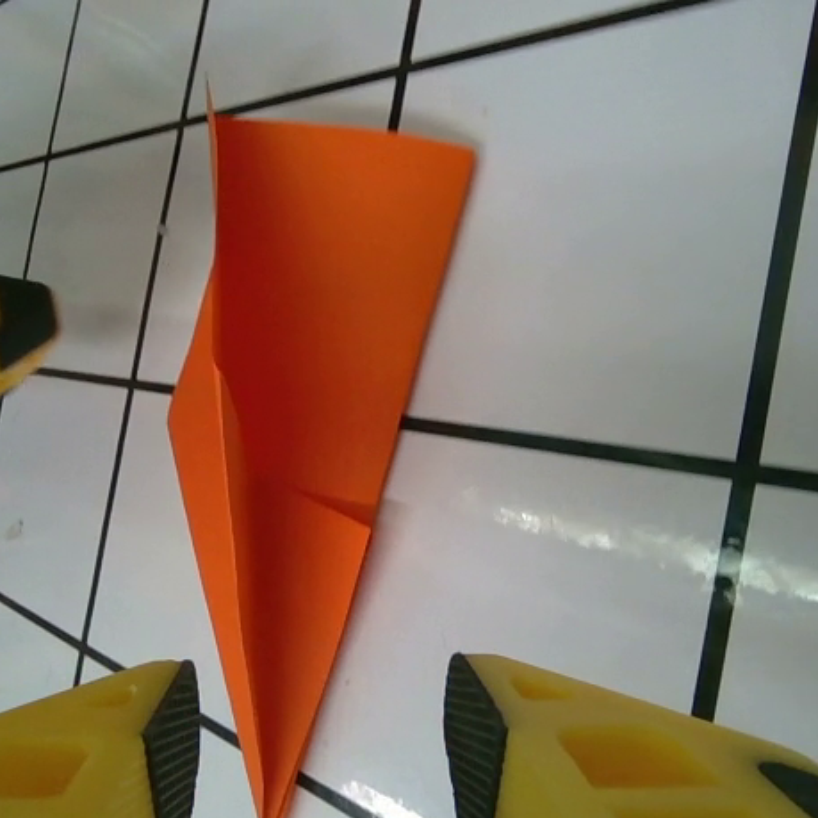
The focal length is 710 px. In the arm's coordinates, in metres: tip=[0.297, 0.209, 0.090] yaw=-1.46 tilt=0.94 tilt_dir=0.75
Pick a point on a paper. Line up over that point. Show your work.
Paper: pixel (309, 357)
Where the gripper would land: (554, 656)
Gap right in the picture ≈ -0.057 m
Gap up in the picture ≈ 0.079 m
Picture right, in the arm's axes = (cos(yaw), sin(yaw)) = (cos(-1.46), sin(-1.46)) = (0.111, -0.994)
Picture up, in the arm's axes = (-sin(yaw), cos(yaw)) = (0.994, 0.111)
Move = gap right × picture right + gap up × picture up = -0.057 × (0.111, -0.994) + 0.079 × (0.994, 0.111) = (0.072, 0.065) m
New position = tip + move = (0.297, 0.209) + (0.072, 0.065) = (0.369, 0.274) m
Distance to move = √(0.072² + 0.065²) = 0.097 m
Lined up already (within 0.02 m)? 0.097 ≥ 0.02, so no
